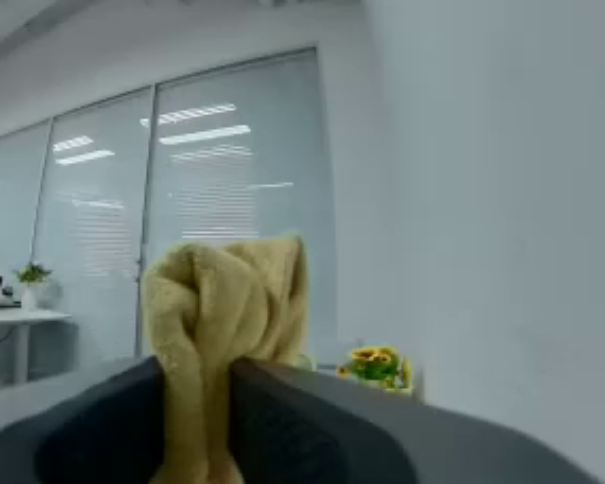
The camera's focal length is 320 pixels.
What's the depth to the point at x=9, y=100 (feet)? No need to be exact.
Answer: 7 feet
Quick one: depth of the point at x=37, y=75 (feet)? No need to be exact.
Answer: 7 feet
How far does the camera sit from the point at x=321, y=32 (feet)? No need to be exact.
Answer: 5 feet
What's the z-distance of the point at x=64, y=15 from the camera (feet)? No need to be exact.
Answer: 7 feet
